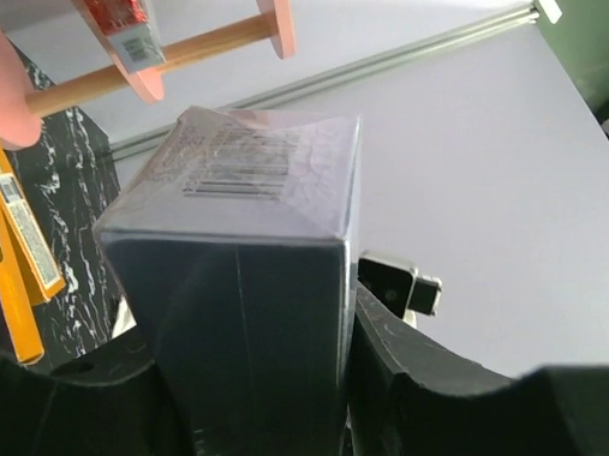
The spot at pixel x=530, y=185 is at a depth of 92.4 centimetres.
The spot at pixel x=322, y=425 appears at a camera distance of 8.7 centimetres.
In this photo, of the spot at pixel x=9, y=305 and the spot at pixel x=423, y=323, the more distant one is the spot at pixel x=423, y=323.
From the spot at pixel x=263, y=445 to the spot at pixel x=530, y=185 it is 95.6 centimetres.
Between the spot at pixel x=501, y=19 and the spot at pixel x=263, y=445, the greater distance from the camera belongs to the spot at pixel x=501, y=19.
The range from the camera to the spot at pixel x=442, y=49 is 100.4 centimetres.
